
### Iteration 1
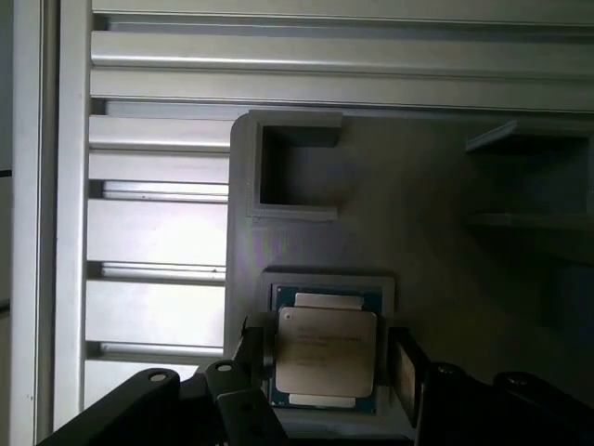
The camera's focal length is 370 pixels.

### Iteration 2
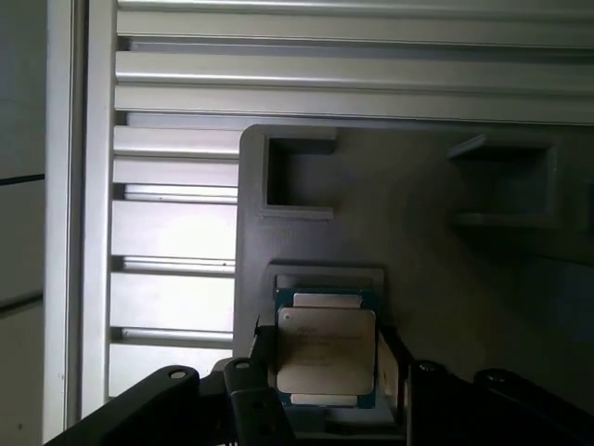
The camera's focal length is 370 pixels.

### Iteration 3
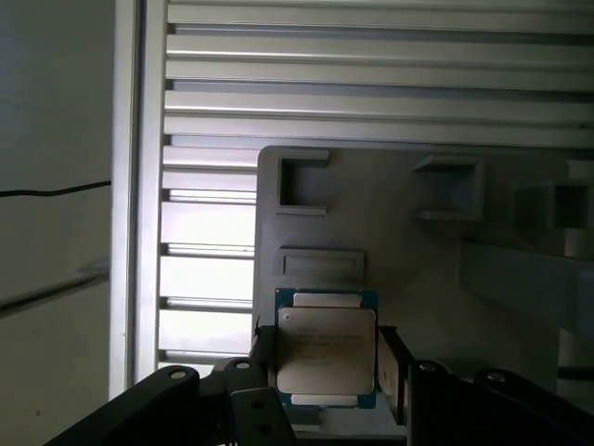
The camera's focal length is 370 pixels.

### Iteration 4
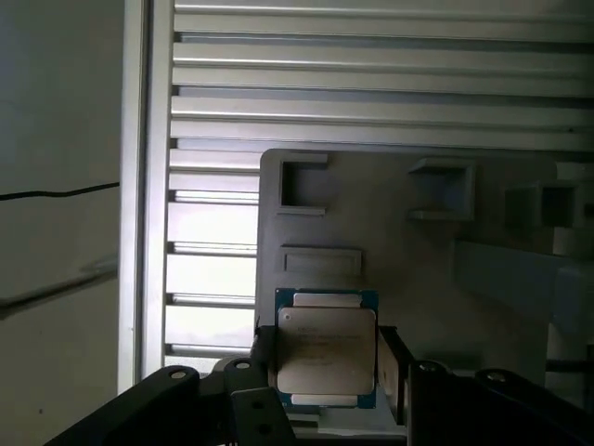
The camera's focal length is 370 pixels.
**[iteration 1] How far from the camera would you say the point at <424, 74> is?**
It's 17.2 cm away.


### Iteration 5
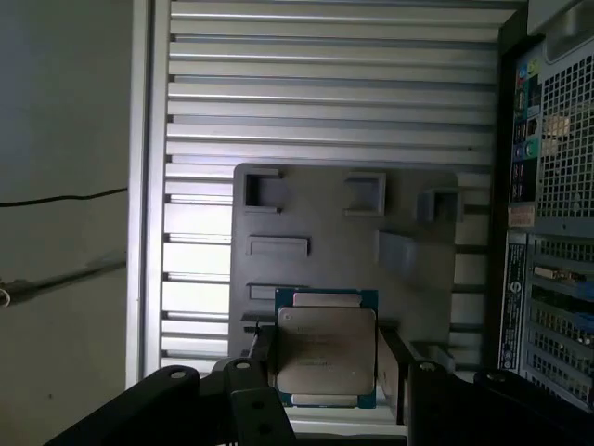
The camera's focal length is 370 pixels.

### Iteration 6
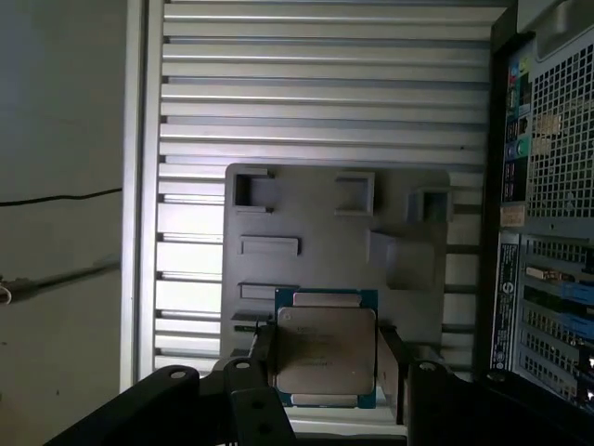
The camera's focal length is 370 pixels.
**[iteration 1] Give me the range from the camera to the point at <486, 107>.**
About 17.1 cm from the camera.

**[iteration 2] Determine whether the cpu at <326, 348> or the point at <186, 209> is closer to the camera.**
The cpu at <326, 348> is closer.

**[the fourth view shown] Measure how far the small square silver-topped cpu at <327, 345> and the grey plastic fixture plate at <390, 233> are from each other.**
Just about 13.2 cm.

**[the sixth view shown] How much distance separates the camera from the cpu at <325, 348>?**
Roughly 15.7 cm from the viewpoint.

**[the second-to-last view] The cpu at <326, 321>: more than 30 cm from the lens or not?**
No

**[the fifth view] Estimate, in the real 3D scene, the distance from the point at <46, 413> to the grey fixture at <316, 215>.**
Just about 141.6 cm.

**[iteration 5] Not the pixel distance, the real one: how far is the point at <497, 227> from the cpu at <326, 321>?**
26.1 cm

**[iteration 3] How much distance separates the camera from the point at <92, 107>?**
Approximately 109.3 cm.

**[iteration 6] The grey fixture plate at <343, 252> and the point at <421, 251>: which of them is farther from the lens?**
Looks like the grey fixture plate at <343, 252>.

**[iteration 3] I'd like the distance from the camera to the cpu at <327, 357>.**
About 15.6 cm.

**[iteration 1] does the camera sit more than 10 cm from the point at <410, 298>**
Yes

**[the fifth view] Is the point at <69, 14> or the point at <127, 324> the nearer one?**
Looks like the point at <127, 324>.

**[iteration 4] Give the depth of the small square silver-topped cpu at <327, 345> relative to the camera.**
Estimated at 15.7 cm.

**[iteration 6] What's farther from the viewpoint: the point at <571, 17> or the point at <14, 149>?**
The point at <14, 149> is deeper.

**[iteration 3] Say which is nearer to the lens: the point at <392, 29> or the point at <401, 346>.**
The point at <401, 346> is closer to the camera.

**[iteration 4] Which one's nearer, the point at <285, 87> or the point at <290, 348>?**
the point at <290, 348>

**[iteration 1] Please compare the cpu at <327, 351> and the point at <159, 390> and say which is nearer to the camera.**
The point at <159, 390> is in front.

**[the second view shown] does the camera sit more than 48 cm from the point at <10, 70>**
Yes

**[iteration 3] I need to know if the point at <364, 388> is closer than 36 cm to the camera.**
Yes

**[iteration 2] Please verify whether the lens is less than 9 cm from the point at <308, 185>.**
No

